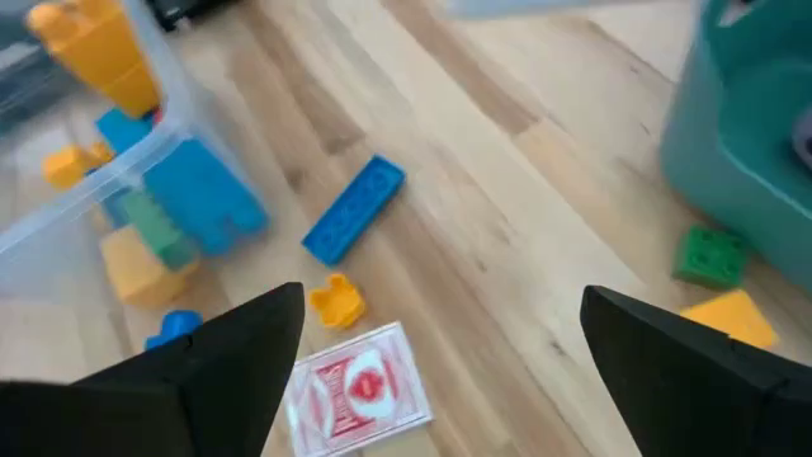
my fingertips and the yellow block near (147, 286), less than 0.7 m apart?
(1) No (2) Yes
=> 2
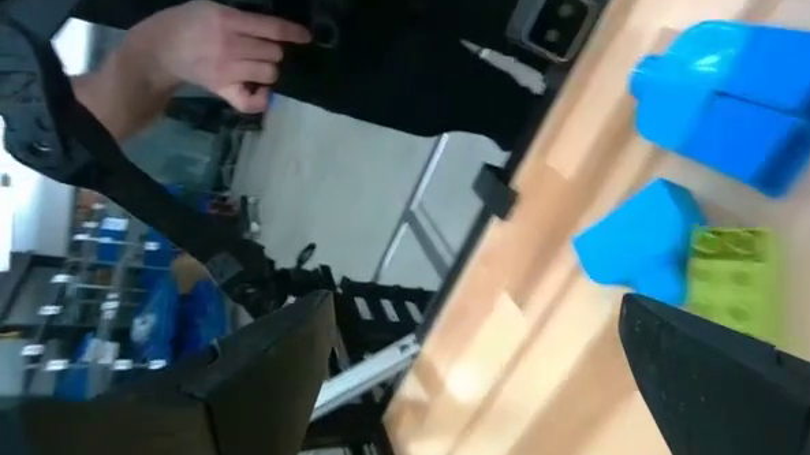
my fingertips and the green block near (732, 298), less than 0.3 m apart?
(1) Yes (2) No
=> 1
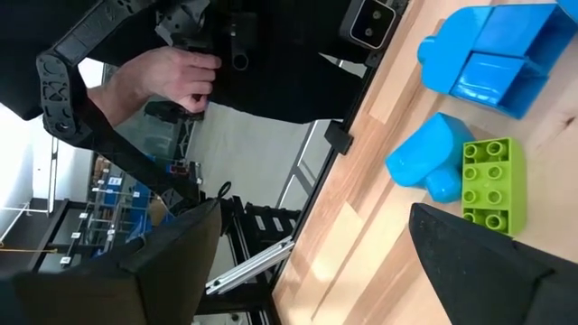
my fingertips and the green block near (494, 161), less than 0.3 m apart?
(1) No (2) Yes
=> 2
